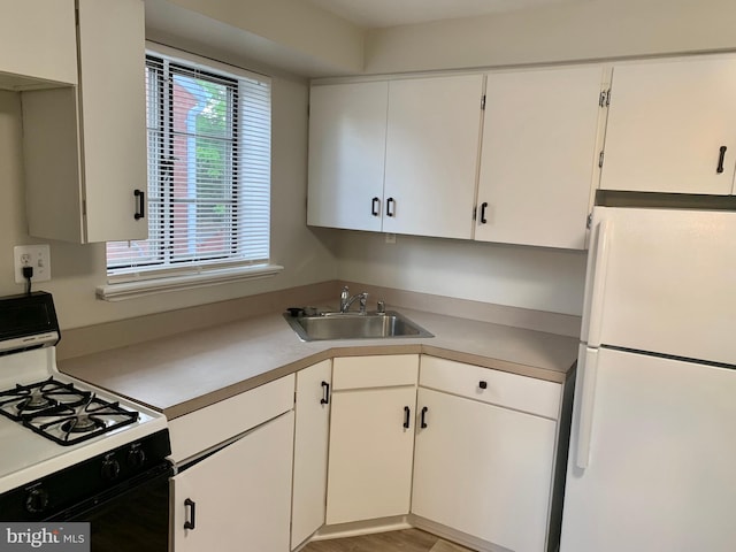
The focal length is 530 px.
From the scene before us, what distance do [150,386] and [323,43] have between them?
66.0 inches

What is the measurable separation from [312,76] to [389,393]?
5.58 ft

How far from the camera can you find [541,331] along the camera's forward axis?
8.55 ft

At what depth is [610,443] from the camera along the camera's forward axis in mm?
1917

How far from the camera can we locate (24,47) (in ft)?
4.57

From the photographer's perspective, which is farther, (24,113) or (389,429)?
(389,429)

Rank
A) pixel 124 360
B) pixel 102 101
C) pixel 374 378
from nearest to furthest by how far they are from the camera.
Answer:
pixel 102 101, pixel 124 360, pixel 374 378

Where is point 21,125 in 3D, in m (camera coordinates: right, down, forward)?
(-1.12, -0.48, 1.71)

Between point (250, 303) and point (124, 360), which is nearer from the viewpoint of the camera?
point (124, 360)

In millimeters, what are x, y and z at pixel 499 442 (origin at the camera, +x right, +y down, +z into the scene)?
(543, 686, 2184)

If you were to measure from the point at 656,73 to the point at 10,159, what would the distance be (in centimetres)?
232

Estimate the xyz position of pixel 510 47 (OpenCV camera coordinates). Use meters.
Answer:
(0.62, -1.00, 2.31)

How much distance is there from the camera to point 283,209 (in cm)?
284

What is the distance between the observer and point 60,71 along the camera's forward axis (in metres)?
1.49

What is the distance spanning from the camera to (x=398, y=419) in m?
2.35

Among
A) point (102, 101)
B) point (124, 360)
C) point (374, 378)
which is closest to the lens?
point (102, 101)

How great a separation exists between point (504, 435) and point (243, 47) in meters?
1.98

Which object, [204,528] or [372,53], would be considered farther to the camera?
[372,53]

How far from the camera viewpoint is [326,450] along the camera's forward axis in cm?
226

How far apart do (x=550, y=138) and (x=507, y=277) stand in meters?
0.75

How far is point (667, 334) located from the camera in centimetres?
179

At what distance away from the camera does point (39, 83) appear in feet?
5.06

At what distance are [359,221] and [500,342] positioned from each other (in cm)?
97
